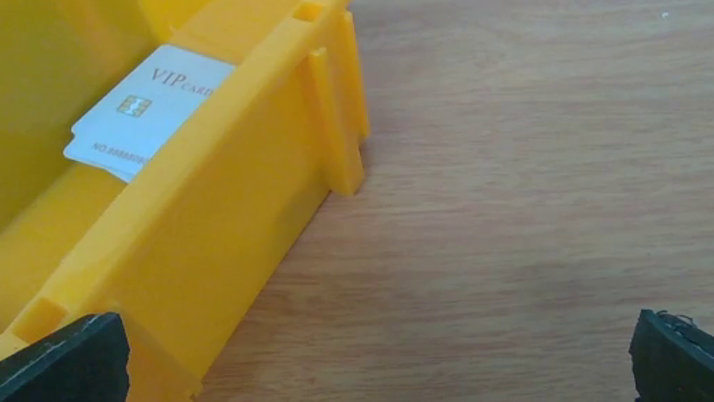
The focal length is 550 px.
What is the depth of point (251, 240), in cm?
15.0
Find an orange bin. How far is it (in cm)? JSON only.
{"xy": [252, 196], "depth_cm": 14.1}
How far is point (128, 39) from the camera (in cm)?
21.5
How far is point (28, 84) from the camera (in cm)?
18.5
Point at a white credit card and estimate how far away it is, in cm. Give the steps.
Pixel: (153, 109)
Opposite edges: (91, 165), (195, 53)
Span in pixels = √((195 - 91)² + (165 - 53)²) = 153 px
Physical span ≈ 5.9 cm
Depth = focal length · physical span / span in pixels = 550 · 5.9 / 153 = 21.2 cm
